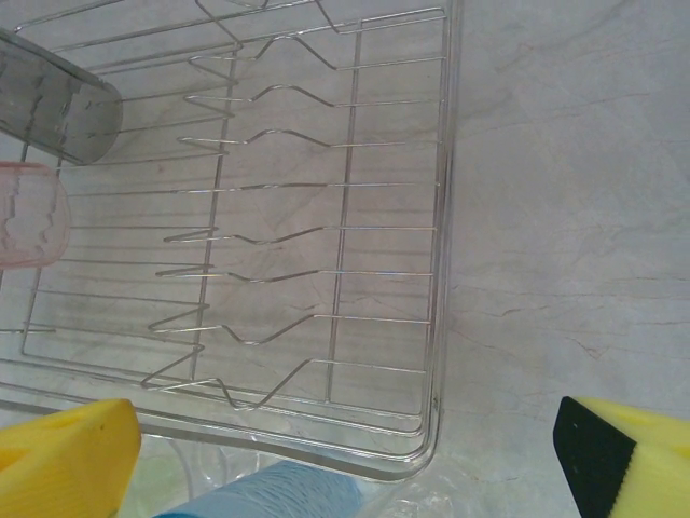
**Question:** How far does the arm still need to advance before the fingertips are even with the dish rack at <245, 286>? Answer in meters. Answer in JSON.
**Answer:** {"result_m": 0.229}

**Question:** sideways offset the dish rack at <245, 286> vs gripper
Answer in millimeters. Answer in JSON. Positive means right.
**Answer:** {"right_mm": -79}

